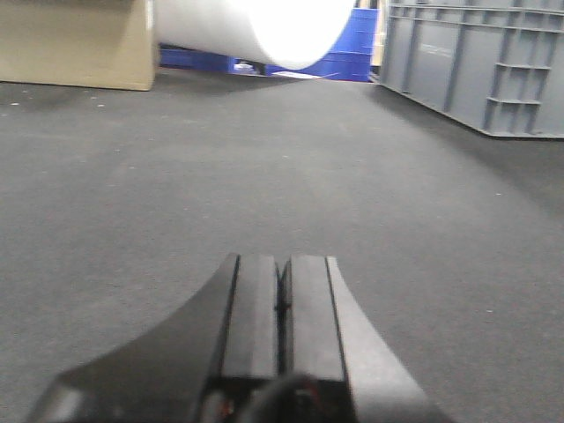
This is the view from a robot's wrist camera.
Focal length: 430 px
> Can you tell how far the spot at x=549, y=197 is from the camera? (in meters) Leave out the unit.
0.571
> closer to camera: the spot at x=204, y=278 or the spot at x=308, y=390?
spot at x=308, y=390
> Work out how far the spot at x=154, y=138 is from the camera's viewpoint. (in meters) Leave out the unit.
0.684
> From where the camera stands, is the spot at x=242, y=72 or the spot at x=166, y=98 closer?
spot at x=166, y=98
> what depth is the spot at x=24, y=268 at
(in meters) Leave out the unit.
0.350
